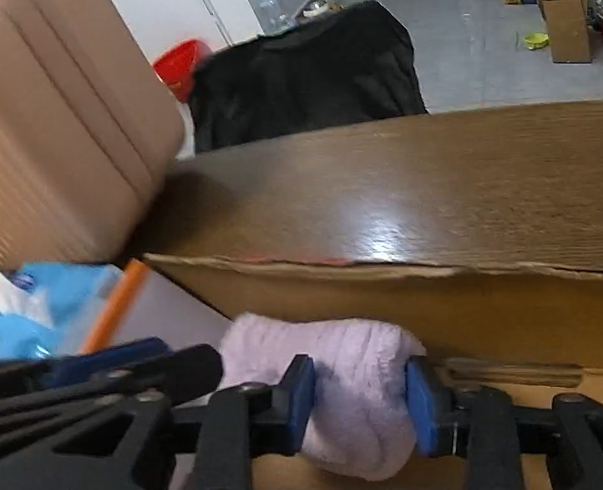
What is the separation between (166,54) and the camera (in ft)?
8.617

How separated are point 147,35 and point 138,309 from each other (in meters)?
2.910

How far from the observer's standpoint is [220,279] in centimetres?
21.2

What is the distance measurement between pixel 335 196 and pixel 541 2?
164.3cm

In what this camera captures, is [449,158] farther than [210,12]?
No

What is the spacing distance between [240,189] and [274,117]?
67.8cm

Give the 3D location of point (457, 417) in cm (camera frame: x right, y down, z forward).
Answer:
(3.1, 3.6, 8.9)

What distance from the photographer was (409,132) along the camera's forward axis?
12.89 inches

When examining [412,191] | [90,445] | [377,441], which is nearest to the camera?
[90,445]

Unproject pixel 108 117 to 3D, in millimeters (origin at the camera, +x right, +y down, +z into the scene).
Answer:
(-145, -94, 321)

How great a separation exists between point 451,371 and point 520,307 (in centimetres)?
5.5

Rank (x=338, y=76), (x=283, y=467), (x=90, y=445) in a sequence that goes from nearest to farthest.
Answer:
(x=90, y=445) < (x=283, y=467) < (x=338, y=76)

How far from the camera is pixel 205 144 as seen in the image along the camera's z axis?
104.1 centimetres

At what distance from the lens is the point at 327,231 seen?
0.294 m

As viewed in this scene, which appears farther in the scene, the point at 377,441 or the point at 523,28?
the point at 523,28

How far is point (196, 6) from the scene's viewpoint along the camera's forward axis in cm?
242.0

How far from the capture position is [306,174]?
13.55 inches

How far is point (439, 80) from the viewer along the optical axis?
1818mm

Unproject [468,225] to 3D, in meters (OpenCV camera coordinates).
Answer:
(0.092, -0.011, 0.249)

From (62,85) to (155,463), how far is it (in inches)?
11.49

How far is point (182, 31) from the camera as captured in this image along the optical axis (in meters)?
2.568

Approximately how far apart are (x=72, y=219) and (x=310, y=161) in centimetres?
18.2
